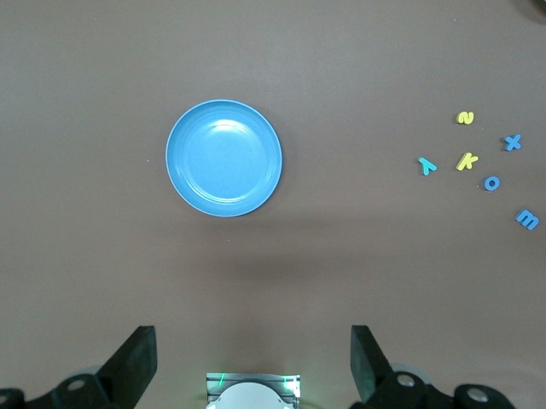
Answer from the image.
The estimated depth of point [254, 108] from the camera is 559 millimeters.
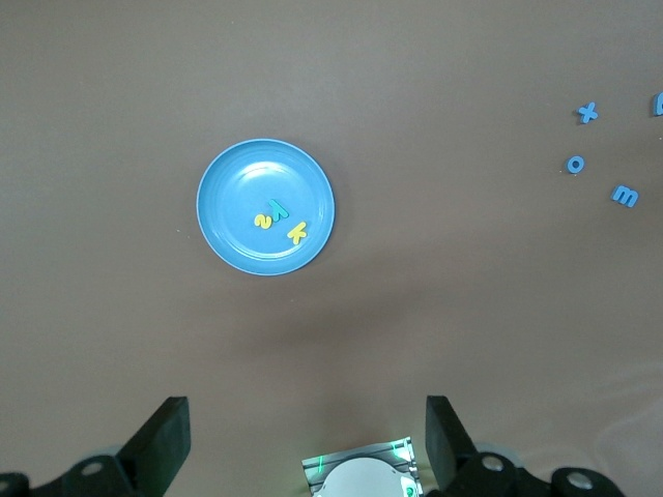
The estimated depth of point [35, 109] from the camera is 558 millimeters.
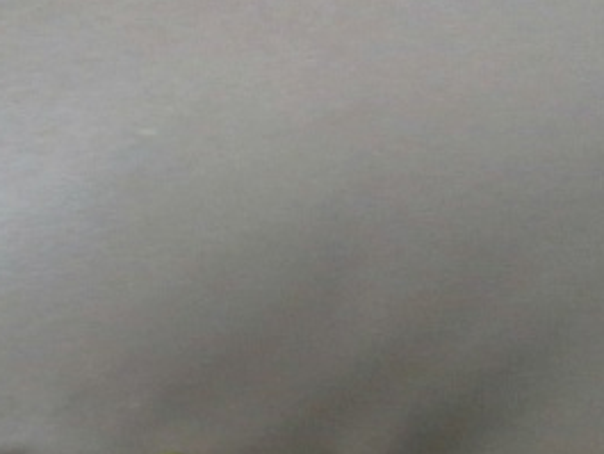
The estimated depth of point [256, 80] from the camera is 185 millimeters.
